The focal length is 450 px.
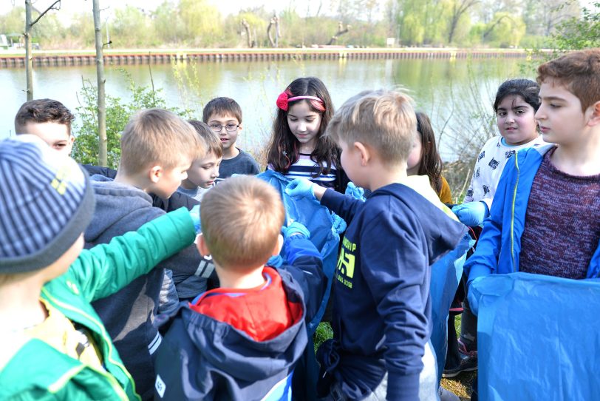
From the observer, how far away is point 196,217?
1714mm

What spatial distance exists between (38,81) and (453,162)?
13878 millimetres

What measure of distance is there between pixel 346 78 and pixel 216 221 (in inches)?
651

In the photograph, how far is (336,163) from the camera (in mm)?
2744

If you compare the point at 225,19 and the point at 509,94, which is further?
the point at 225,19

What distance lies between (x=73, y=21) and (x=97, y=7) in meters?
36.1

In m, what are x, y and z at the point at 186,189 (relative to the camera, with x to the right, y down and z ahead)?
(-0.67, -0.07, 2.67)

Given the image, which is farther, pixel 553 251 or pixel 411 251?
pixel 553 251

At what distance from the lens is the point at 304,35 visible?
153 ft

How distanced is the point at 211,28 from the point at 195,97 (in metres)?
36.4

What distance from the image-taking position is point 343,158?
1.72 m

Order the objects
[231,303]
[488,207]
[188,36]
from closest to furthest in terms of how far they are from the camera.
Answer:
[231,303]
[488,207]
[188,36]

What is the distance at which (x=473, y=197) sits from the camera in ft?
9.90

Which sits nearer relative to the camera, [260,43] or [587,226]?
[587,226]

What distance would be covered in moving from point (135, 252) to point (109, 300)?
9.6 inches

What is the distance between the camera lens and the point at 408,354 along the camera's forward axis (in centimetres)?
134

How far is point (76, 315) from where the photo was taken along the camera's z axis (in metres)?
1.20

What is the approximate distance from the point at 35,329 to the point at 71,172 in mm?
392

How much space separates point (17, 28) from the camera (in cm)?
3247

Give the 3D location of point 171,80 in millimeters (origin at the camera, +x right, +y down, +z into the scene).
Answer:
(-4237, -3945, 14789)

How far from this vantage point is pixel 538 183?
1.91 meters

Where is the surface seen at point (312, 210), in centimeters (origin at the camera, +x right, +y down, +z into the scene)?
(7, 5, 238)

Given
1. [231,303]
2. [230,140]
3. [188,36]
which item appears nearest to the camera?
[231,303]
